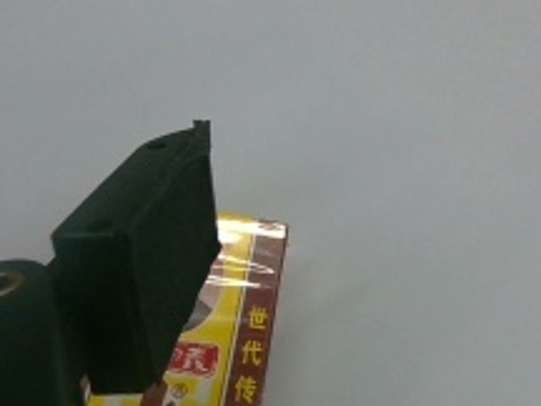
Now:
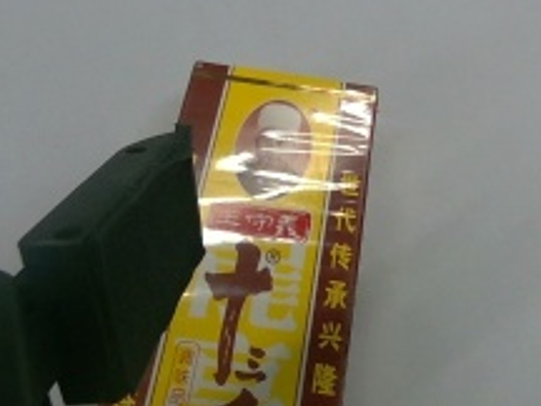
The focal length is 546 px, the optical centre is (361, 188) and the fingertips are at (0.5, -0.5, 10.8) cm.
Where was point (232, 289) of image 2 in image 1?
out of view
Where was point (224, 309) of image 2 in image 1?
out of view
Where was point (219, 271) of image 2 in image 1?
out of view
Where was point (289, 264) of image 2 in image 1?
[194, 398]
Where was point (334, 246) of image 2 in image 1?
[239, 380]
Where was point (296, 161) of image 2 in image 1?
[208, 295]
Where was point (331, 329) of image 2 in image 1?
out of view
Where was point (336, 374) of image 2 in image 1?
out of view
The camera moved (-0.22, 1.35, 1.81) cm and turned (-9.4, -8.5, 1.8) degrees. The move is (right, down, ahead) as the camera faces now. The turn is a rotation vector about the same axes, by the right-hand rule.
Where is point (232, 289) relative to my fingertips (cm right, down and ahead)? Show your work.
In image 1: out of view, so can't triangulate
Estimated depth: about 14.1 cm
Right of the camera = (x - centre x) * depth / focal length = (232 - 361) * 14.1 / 546 = -3.3 cm
Down from the camera = (y - centre y) * depth / focal length = (289 - 188) * 14.1 / 546 = 2.6 cm
From the fingertips = (right, down, depth) - fingertips = (-3.3, 2.6, 14.1) - (0.5, -0.5, 10.8) = (-3.8, 3.1, 3.3) cm
Is that point where the fingertips would close? no
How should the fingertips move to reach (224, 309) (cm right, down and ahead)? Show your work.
In image 1: out of view, so can't triangulate
Estimated depth: about 13.9 cm
Right of the camera = (x - centre x) * depth / focal length = (224 - 361) * 13.9 / 546 = -3.5 cm
Down from the camera = (y - centre y) * depth / focal length = (309 - 188) * 13.9 / 546 = 3.1 cm
From the fingertips = (right, down, depth) - fingertips = (-3.5, 3.1, 13.9) - (0.5, -0.5, 10.8) = (-4.0, 3.6, 3.1) cm
Is that point where the fingertips would close? no
